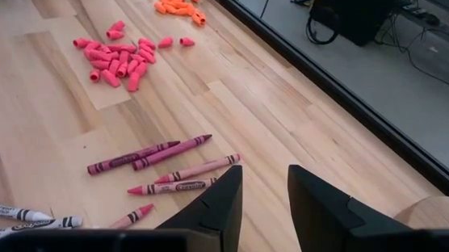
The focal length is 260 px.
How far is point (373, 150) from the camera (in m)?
0.34
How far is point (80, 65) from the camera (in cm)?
33.5
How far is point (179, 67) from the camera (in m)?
0.37
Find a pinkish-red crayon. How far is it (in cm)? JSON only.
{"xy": [130, 219], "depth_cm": 22.5}
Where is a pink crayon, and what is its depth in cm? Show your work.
Pixel: (190, 172)
Edges: (155, 182), (239, 157)
Size in the image = √((239 - 155)² + (182 - 157)²) = 88 px
Real size ≈ 8.9 cm
Depth = focal length · real size / size in the image = 260 · 8.9 / 88 = 26.3 cm
